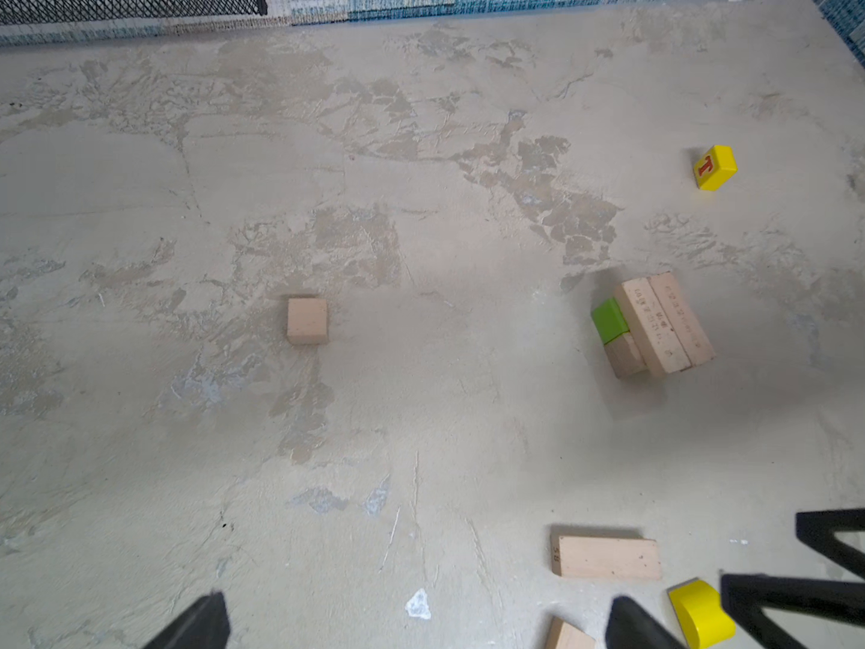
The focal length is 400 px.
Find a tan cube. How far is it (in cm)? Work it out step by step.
Location: (309, 320)
Edges: (307, 298), (307, 344)
Apparent size = 344 - 298 = 46 px
Physical size ≈ 3.4 cm
Distance = focal length × physical size / apparent size = 400 × 3.4 / 46 = 29.6 cm
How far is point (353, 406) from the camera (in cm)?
31.4
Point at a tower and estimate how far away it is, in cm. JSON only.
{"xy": [651, 332], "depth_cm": 31.4}
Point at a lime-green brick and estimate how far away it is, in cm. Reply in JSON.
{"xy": [609, 320], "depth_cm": 34.2}
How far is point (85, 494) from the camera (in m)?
0.274
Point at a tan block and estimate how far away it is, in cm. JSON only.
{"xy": [624, 356], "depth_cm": 33.4}
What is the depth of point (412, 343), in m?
0.336
